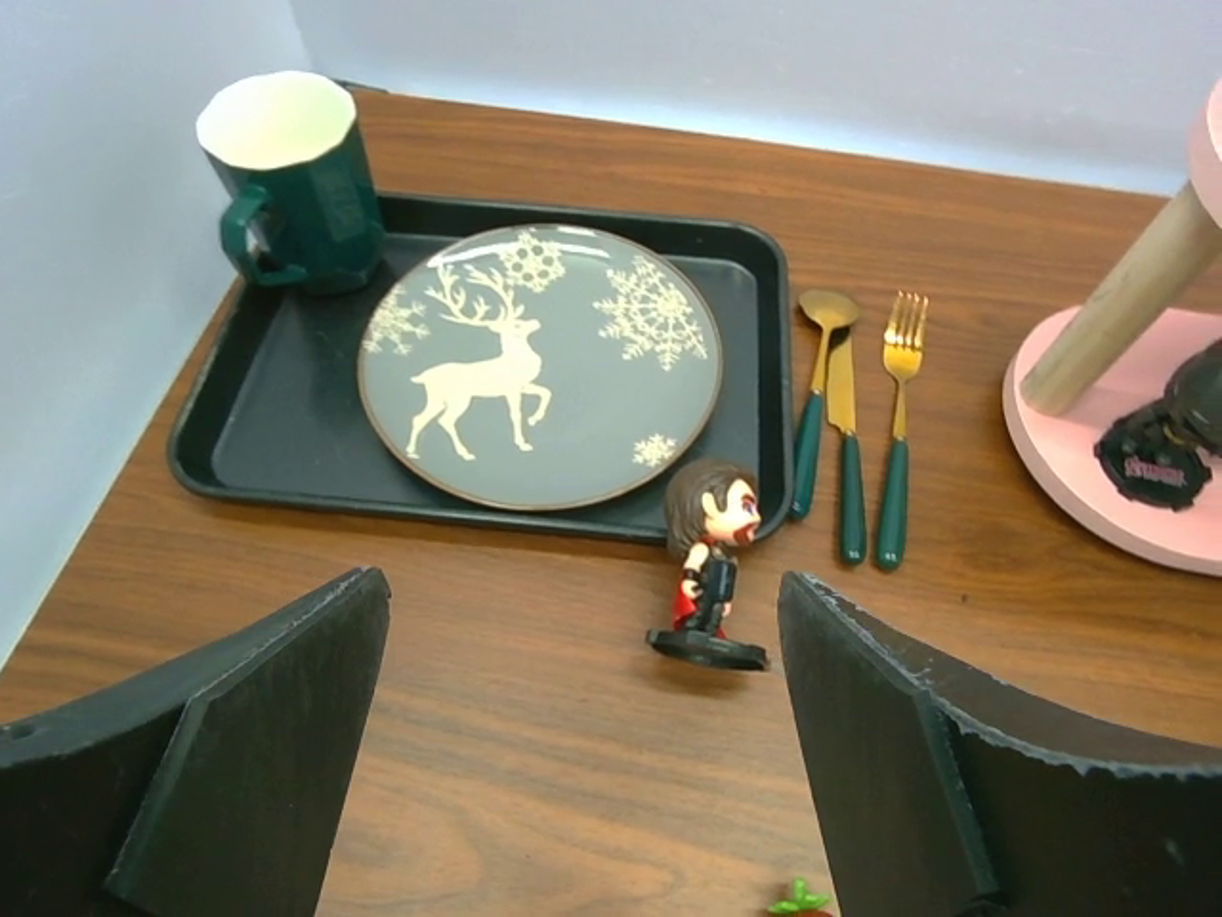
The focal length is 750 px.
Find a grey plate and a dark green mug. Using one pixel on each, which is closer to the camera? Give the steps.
Grey plate: pixel (541, 367), depth ≈ 45.4 cm
Dark green mug: pixel (277, 134), depth ≈ 40.1 cm
Compare the depths: 40.1 < 45.4
Closer to the camera: dark green mug
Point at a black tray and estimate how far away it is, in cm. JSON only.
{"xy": [273, 430], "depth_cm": 43.4}
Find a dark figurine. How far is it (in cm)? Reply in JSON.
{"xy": [1148, 453], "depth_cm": 40.3}
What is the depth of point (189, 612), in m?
0.377
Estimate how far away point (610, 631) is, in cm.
38.0
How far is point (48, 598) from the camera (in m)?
0.379
